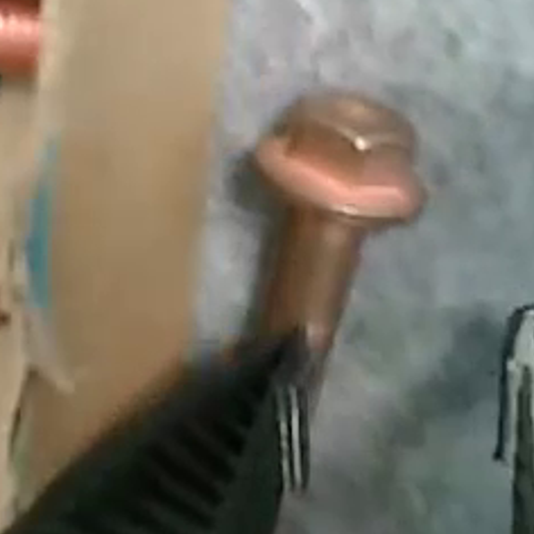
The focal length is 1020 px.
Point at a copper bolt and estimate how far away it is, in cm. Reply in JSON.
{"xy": [336, 154], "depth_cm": 11.3}
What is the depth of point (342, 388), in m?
0.14
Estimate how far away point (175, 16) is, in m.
0.11
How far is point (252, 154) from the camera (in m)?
0.13
